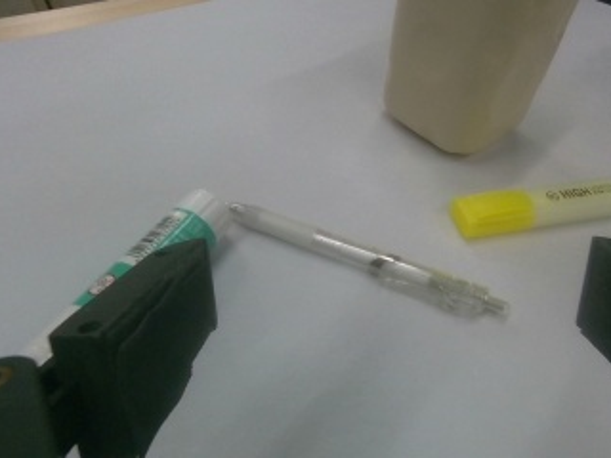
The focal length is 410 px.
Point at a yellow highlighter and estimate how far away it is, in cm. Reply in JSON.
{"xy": [510, 210], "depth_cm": 21.9}
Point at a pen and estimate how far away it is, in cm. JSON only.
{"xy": [457, 294], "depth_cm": 18.8}
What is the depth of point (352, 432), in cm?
15.0
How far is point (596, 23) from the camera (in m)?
0.47
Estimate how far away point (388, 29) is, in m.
0.40
